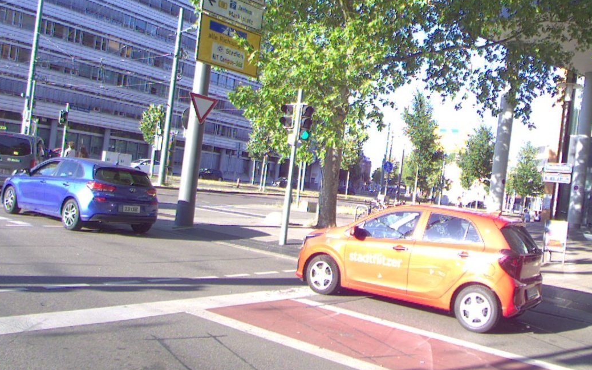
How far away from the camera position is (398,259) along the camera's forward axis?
24.7 ft

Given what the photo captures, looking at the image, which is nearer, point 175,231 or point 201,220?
point 175,231

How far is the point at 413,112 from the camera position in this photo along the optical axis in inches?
1493

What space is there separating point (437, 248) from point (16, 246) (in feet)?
21.9

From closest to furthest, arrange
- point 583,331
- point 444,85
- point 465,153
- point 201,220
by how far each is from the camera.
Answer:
point 583,331
point 201,220
point 444,85
point 465,153

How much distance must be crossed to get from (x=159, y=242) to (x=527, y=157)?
46732mm

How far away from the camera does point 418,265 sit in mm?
7356

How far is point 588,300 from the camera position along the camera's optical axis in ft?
31.3

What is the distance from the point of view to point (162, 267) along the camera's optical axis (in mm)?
9332

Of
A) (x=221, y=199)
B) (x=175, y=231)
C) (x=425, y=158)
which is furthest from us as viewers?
(x=425, y=158)

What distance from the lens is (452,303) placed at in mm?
7065

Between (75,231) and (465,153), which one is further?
(465,153)

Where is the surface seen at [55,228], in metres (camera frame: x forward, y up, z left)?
(12.32, -0.88, 4.88)

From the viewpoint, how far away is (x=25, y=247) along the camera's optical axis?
31.6 ft

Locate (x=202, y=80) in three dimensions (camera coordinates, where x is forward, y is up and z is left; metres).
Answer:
(76.76, 13.33, 12.05)

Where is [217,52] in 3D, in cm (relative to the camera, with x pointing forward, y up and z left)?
(1520, 333, 200)

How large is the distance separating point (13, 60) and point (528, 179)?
51.8 m

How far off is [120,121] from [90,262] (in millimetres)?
62357

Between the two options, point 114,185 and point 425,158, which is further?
point 425,158

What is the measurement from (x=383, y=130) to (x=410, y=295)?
9735 millimetres

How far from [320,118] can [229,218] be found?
6.20 metres

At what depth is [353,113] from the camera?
54.0 ft

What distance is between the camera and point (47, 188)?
12.7 meters
